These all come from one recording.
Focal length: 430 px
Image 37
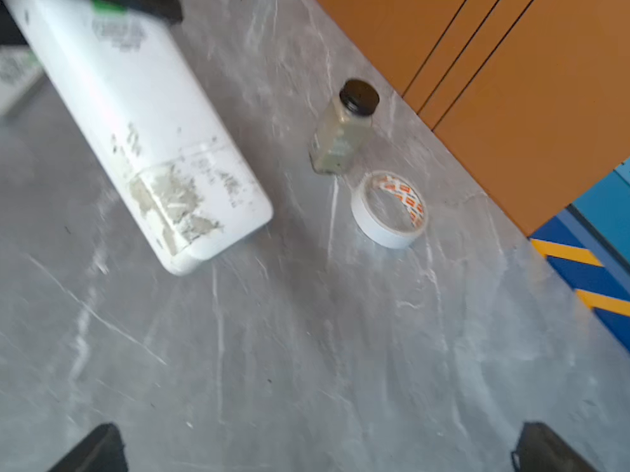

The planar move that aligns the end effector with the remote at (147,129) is 6 cm left and 4 cm up.
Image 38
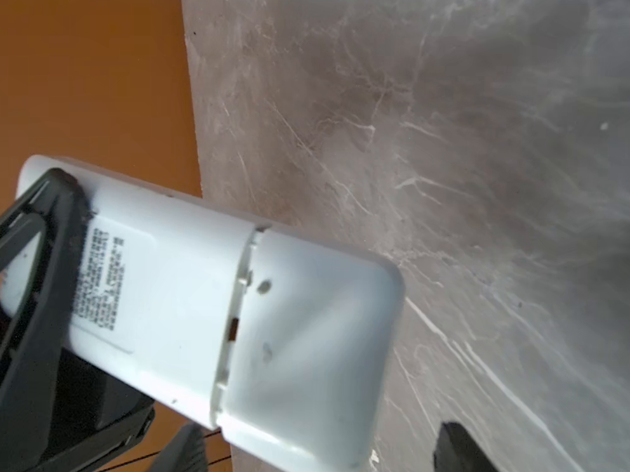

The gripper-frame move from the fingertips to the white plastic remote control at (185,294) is 3 cm left, 2 cm up and 3 cm forward.
